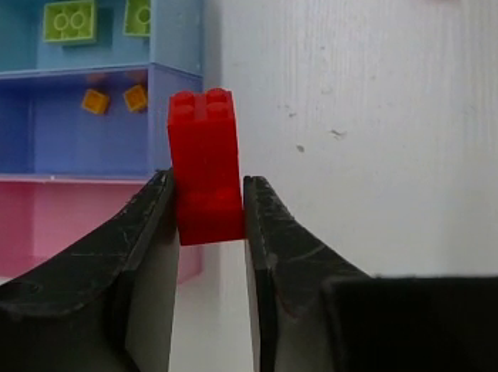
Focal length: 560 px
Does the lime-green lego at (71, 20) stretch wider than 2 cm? Yes
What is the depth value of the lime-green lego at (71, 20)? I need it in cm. Roughly 44.0 cm
